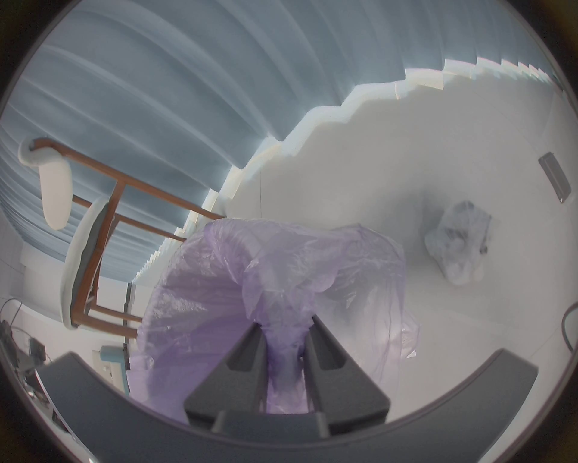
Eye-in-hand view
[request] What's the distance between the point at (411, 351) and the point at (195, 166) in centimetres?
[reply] The estimated distance from the point at (195, 166) to the point at (411, 351) is 80.6 centimeters.
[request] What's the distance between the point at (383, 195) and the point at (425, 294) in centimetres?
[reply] The estimated distance from the point at (425, 294) to the point at (383, 195) is 20.1 centimeters.
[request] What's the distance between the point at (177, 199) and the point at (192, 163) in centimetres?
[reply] The estimated distance from the point at (192, 163) to the point at (177, 199) is 18.2 centimeters.
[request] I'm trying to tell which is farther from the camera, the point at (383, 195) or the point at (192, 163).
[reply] Between the point at (383, 195) and the point at (192, 163), the more distant from the lens is the point at (192, 163).
